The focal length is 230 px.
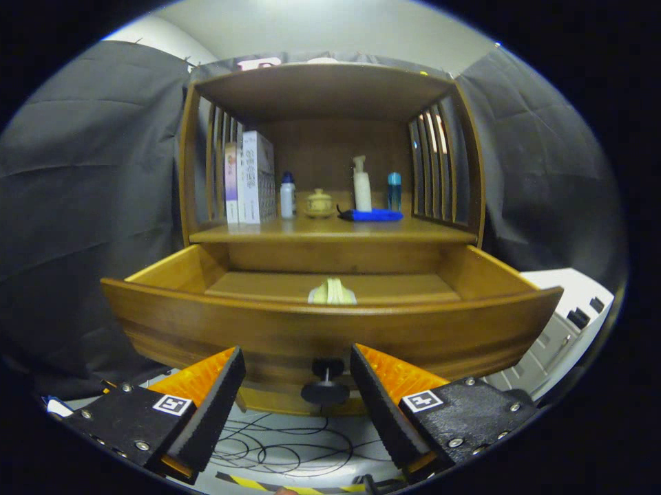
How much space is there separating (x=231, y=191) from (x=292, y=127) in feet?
1.083

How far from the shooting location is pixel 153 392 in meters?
0.052

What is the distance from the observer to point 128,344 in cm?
58.4

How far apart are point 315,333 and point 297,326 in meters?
0.015

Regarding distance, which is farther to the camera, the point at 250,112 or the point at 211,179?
the point at 250,112

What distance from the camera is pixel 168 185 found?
2.550ft

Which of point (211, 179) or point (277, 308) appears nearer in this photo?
point (277, 308)

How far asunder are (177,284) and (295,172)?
1.668ft

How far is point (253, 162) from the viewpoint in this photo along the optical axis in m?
0.443

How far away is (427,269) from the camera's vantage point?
1.588ft

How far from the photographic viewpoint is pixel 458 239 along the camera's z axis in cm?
36.2

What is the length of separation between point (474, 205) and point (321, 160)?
0.467m

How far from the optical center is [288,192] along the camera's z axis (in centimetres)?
53.8

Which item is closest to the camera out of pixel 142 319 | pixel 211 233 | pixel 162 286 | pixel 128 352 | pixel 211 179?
pixel 142 319

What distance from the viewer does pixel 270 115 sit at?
1.778ft

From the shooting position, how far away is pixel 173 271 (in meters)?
0.286

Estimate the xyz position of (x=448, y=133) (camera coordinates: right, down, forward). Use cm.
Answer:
(27.6, -28.9, 38.8)

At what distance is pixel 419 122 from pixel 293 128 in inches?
15.27

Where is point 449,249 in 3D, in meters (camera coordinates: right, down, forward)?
(0.253, 0.003, 0.431)

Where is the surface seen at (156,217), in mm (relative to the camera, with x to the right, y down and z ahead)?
(-729, -160, 745)

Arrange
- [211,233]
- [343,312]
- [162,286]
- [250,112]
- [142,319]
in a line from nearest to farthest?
[343,312], [142,319], [162,286], [211,233], [250,112]

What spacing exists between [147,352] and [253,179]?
43.1cm

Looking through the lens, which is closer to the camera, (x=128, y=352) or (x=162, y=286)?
(x=162, y=286)
